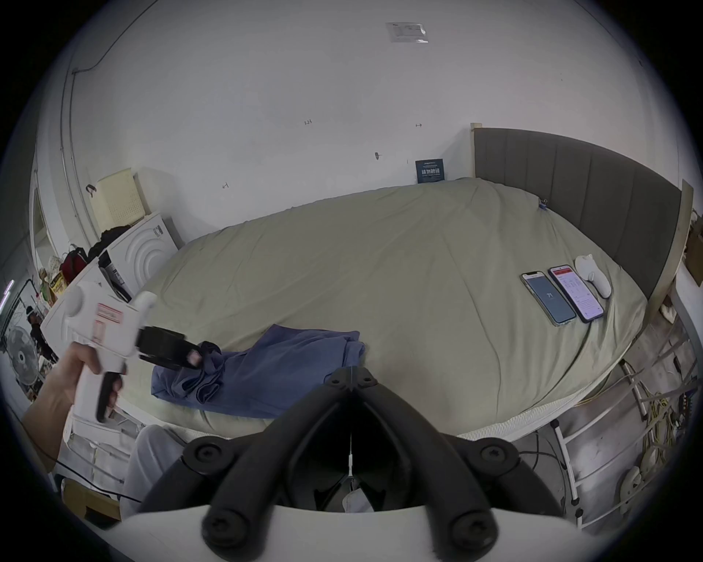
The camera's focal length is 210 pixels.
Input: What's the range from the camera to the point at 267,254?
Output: 65.3 cm
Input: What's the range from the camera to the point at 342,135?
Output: 98.7 cm
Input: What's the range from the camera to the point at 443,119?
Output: 89.3 cm
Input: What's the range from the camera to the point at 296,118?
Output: 91.3 cm
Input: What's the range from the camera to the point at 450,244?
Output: 48.6 cm
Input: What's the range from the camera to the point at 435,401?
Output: 22.7 cm
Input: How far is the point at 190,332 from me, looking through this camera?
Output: 41.9 cm
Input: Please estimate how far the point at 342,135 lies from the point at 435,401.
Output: 124.9 cm
